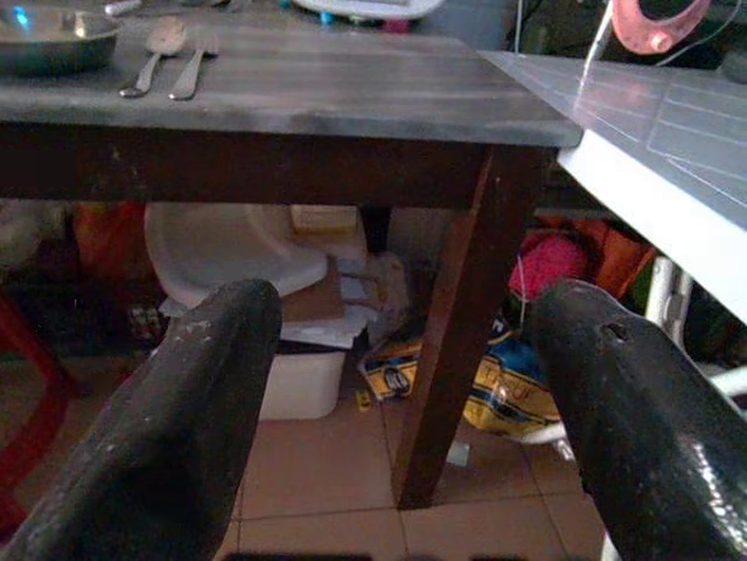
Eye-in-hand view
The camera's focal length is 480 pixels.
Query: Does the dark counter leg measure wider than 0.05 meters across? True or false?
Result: True
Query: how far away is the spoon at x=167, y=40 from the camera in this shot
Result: 0.476 meters
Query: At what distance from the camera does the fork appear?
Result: 0.497 meters
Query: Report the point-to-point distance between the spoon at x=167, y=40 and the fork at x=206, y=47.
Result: 0.038 meters
